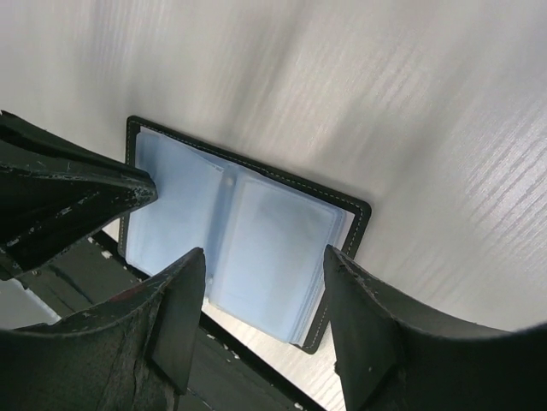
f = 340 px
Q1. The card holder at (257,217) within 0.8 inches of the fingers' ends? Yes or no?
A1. No

